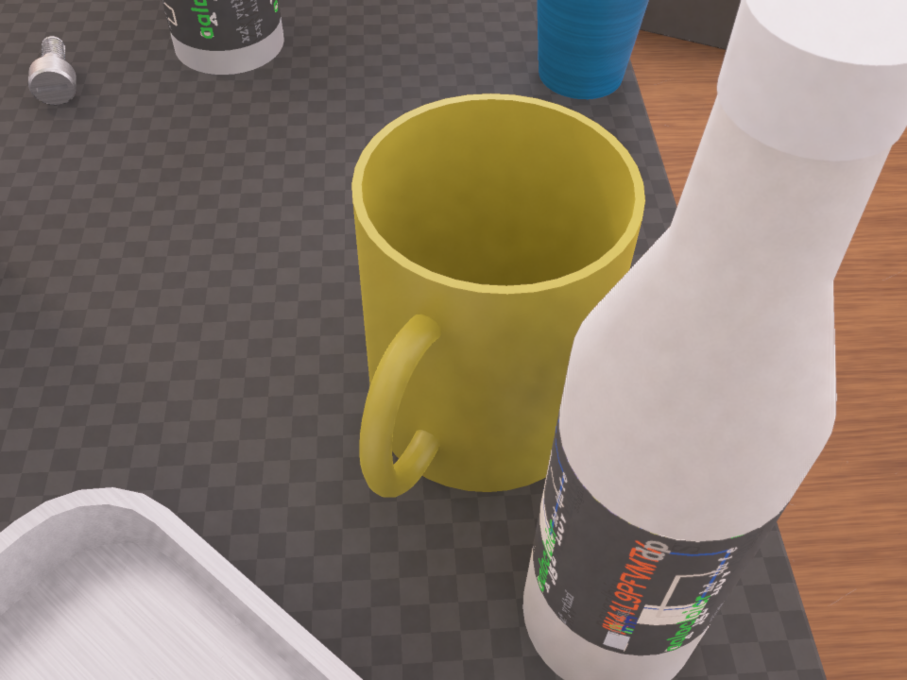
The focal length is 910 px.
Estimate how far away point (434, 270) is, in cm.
36.8
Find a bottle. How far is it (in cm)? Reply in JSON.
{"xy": [715, 348], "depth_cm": 17.2}
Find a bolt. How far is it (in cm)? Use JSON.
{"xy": [52, 75], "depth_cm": 46.6}
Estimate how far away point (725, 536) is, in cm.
20.6
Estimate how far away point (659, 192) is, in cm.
44.8
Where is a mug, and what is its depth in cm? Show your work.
Location: (487, 227)
Edge pixels: (495, 93), (506, 489)
Apparent span = √((506 - 495)² + (489 - 93)²) = 396 px
Actual span ≈ 14.3 cm
Depth = focal length × actual span / apparent span = 910 × 14.3 / 396 = 32.9 cm
